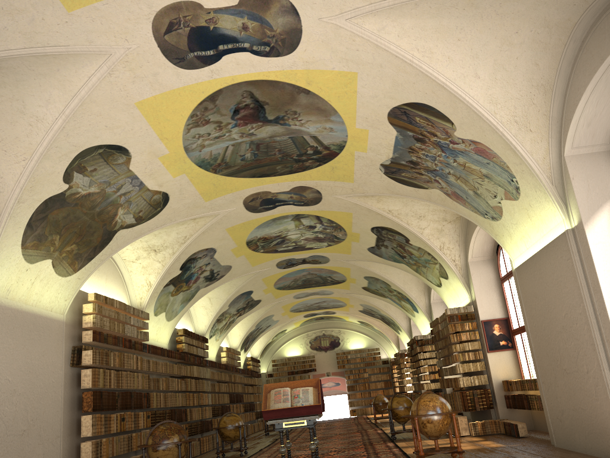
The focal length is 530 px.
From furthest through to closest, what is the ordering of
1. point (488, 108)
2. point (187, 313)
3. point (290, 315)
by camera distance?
point (290, 315) > point (187, 313) > point (488, 108)

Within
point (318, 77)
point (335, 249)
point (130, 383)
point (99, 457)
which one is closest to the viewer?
point (318, 77)

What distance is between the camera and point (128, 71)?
912 cm

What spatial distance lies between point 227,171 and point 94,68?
5.27 m

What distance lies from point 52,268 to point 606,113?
11708 mm

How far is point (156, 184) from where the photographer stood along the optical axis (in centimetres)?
1293

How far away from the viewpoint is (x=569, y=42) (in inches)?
335

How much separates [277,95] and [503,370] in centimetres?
1093

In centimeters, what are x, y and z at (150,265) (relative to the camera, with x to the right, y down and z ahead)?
(-505, 85, 1724)

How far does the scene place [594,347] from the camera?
9154mm

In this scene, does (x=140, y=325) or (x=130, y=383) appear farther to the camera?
(x=140, y=325)

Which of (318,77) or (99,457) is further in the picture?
(99,457)

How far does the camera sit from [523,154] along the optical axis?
967 cm

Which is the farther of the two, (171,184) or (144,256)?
(144,256)

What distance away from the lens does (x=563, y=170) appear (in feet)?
31.6

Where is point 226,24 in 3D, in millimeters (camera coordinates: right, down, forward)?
(-1278, -3502, 8619)

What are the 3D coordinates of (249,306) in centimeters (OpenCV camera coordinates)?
(-299, 361, 2840)

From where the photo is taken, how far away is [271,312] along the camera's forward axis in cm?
3278

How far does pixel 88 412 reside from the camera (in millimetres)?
13890

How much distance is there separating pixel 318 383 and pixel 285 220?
7727 mm

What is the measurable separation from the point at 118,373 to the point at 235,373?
17.2m

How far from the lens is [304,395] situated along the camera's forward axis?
11.2m

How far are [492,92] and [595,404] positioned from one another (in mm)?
5805
